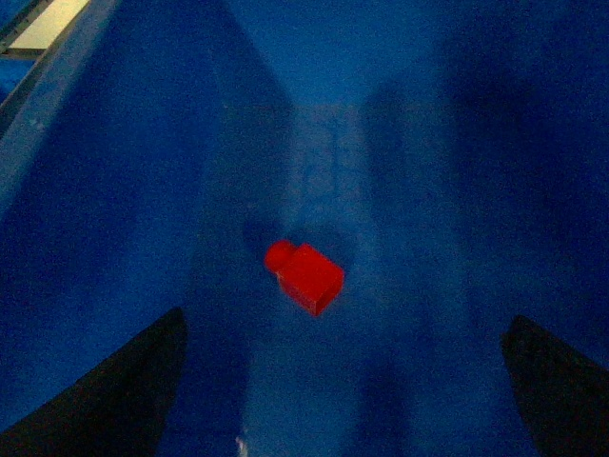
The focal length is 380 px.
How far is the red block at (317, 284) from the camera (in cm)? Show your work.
Physical span ≈ 4.6 cm
Opposite edges: (286, 261), (335, 298)
Span in the image = √((335 − 286)² + (298 − 261)²) = 61 px
Distance = focal length × physical span / span in the image = 380 × 4.6 / 61 = 28.7 cm
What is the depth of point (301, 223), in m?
0.33
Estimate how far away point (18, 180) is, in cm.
14.4
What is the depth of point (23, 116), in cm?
16.3
